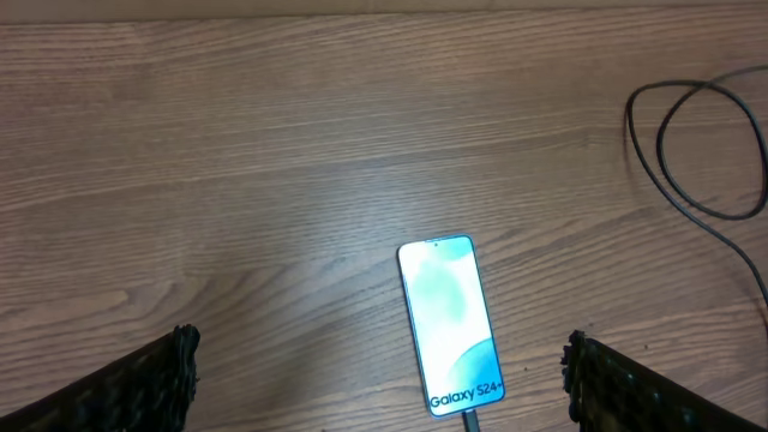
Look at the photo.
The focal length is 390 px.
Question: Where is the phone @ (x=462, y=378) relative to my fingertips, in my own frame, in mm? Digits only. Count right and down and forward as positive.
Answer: +71, +217, +183

